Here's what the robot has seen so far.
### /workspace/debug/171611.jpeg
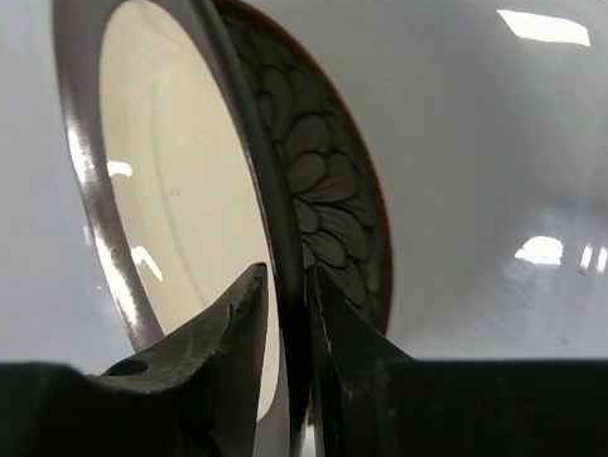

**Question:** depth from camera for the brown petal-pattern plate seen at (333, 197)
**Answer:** 19.9 cm

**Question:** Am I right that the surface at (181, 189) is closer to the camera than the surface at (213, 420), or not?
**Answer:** No

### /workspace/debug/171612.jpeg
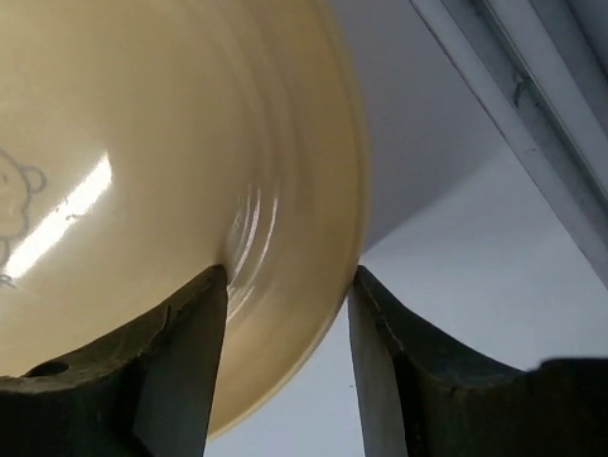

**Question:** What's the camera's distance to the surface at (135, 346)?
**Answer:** 8.6 cm

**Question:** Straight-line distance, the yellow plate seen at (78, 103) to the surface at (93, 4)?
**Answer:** 2.4 cm

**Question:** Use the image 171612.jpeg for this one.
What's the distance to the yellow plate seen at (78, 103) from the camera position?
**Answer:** 12.3 cm

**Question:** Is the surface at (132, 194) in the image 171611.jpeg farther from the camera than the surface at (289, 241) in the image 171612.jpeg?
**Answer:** Yes

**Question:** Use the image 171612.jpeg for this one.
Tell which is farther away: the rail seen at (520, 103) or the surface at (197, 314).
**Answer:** The rail seen at (520, 103)

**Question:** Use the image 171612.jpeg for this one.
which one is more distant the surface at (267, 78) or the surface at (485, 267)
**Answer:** The surface at (485, 267)

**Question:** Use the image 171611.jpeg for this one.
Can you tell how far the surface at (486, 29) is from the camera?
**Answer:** 15.8 cm

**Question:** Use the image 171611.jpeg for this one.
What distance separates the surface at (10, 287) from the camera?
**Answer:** 34.8 cm

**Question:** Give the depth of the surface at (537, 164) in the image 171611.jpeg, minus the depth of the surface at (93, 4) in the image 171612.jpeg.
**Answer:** 5.0 cm

